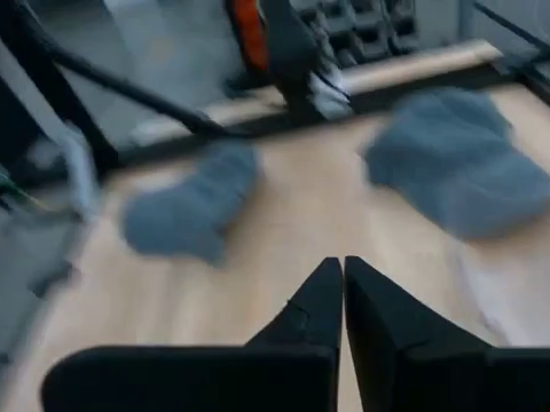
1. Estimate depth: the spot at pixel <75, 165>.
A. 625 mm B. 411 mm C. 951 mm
A
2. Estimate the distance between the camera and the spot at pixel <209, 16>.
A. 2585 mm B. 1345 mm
A
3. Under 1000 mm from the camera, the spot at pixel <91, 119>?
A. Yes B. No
A
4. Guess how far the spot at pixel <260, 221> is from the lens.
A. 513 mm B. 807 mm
A
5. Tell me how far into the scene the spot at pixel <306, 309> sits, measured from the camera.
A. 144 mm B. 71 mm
B
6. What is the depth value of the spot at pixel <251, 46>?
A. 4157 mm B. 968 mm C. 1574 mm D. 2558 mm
D
